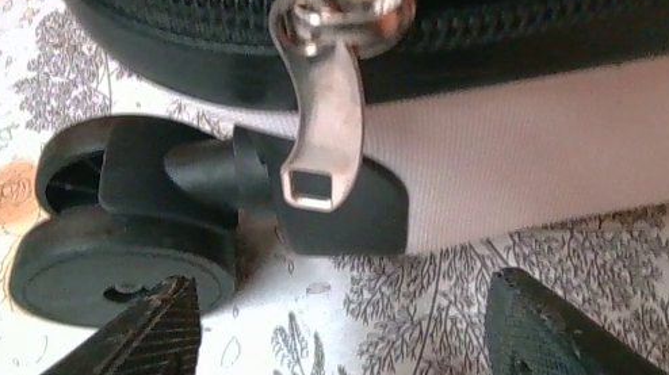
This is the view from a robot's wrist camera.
Operator: Which side of the black wheel at <114, 264> needs a block so the pale shell at <574, 142> can't slide sideways into it, right or left, from the camera's view?
Robot: right
Operator: Would shifting the gripper to the right, as the camera sees it, shrink its sideways misalignment with the pale shell at <574, 142>?
Robot: yes
Operator: Suppose the image is a map with north at the top. Is the black wheel at <114, 264> north of the pale shell at <574, 142>?
Robot: no
Operator: Ranking the objects by how close they appear to the image's bottom edge, closest first, does the pale shell at <574, 142> rank above the black wheel at <114, 264>?
Robot: no
